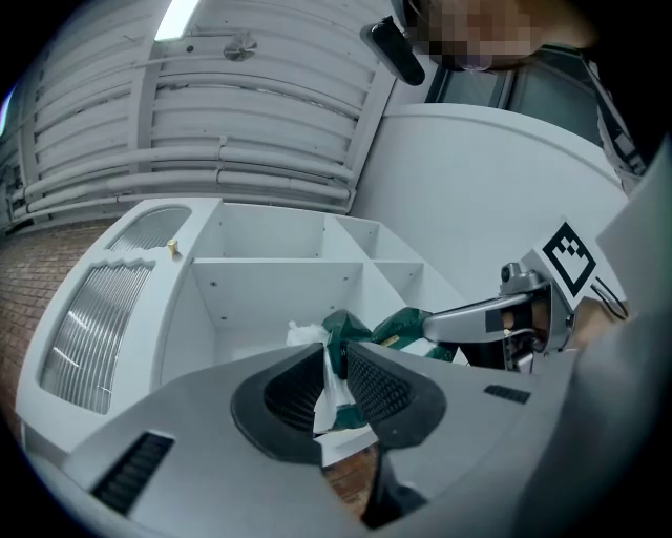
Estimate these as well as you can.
From the camera's point of view, is the pack at column 394, row 329 more than 300 mm away?

no

Checking: how far is the spot at pixel column 412, row 144 from the pack at column 394, row 329 (mm)?

1249 mm

Find the depth of the spot at pixel column 412, row 144. Report lengths in mm.

866 mm

